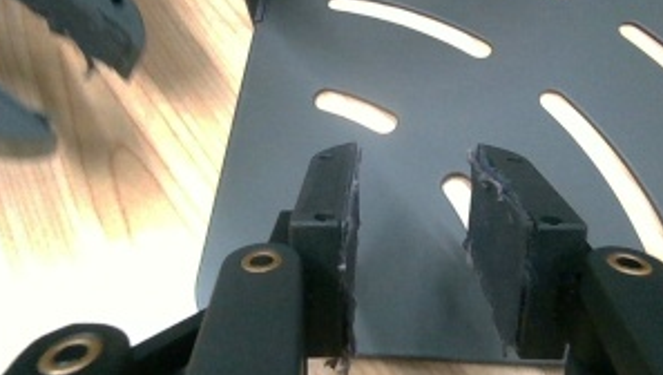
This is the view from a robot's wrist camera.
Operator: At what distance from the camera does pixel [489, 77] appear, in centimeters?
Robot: Roughly 14.1 cm.
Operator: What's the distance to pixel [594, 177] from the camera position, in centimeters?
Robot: Roughly 12.2 cm.
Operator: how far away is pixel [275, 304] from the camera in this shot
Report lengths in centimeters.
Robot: Roughly 5.9 cm.
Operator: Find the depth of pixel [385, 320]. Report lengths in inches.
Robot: Roughly 4.4 in.
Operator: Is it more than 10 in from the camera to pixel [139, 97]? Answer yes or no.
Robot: No.
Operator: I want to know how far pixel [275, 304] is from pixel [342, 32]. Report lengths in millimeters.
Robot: Roughly 115 mm.
